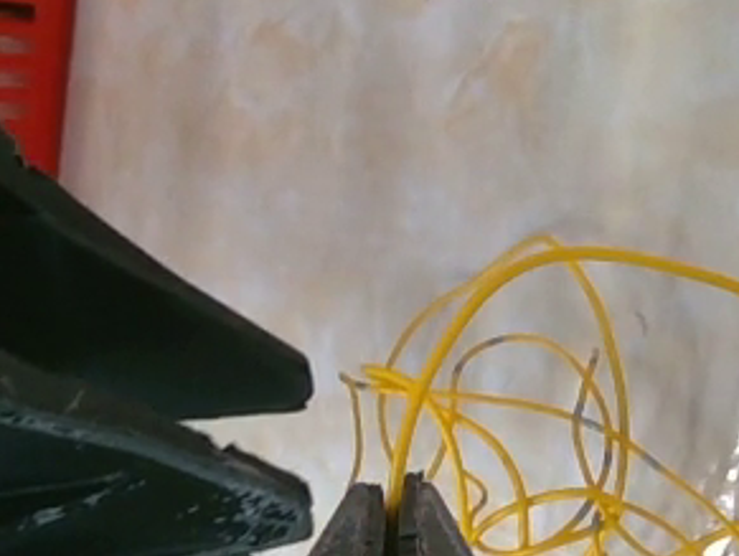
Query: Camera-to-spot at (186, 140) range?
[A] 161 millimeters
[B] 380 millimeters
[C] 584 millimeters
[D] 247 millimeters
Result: B
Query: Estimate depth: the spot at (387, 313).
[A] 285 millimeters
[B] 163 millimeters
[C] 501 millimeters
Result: A
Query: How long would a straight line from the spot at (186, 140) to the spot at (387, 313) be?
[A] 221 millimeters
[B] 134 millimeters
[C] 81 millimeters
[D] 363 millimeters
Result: B
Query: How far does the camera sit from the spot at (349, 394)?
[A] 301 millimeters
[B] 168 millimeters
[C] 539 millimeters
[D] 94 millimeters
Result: A
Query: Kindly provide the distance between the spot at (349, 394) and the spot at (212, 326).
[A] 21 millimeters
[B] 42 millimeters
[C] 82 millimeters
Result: C
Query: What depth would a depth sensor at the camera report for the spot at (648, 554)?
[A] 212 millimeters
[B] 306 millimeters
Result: A
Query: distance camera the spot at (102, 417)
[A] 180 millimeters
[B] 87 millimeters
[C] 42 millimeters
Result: A
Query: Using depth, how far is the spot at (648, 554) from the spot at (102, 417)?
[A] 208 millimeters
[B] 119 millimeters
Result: B
